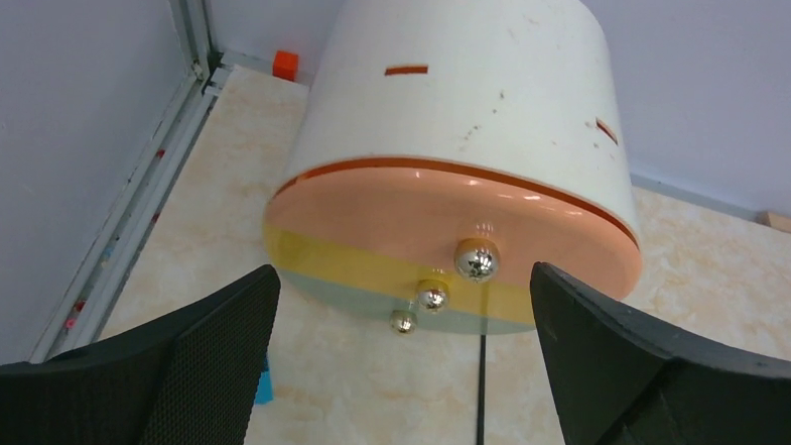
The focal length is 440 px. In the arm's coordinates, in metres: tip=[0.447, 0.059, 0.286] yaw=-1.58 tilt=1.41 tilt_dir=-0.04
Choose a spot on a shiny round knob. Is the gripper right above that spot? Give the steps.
Shiny round knob: pixel (476, 259)
Going straight down, the gripper lands at: (329, 393)
Gap right in the picture ≈ 0.047 m
Gap up in the picture ≈ 0.031 m
Picture right, in the arm's axes = (cos(yaw), sin(yaw)) = (cos(-1.58), sin(-1.58)) = (-0.009, -1.000)
Picture up, in the arm's axes = (-sin(yaw), cos(yaw)) = (1.000, -0.009)
Move = gap right * picture right + gap up * picture up = 0.047 * (-0.009, -1.000) + 0.031 * (1.000, -0.009) = (0.031, -0.047) m
Goal = tip + move = (0.447, 0.059) + (0.031, -0.047) = (0.478, 0.012) m
Distance to move = sqrt(0.031^2 + (-0.047)^2) = 0.056 m
Lined up (within 0.02 m)? 0.056 >= 0.02, so no
